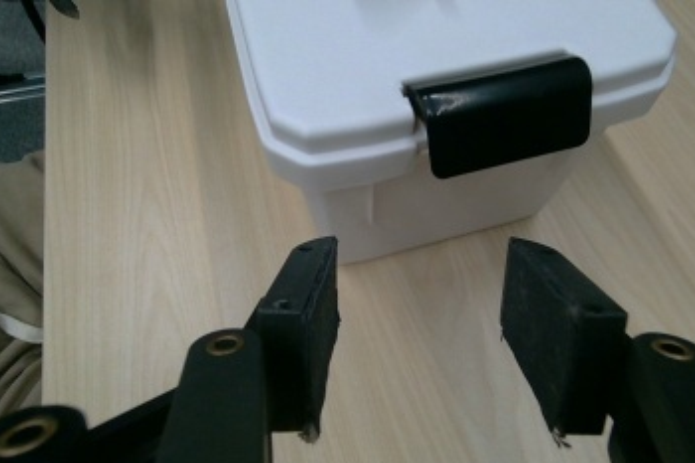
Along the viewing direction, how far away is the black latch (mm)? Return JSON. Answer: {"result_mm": 156}
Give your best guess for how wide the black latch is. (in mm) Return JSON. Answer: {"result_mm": 34}
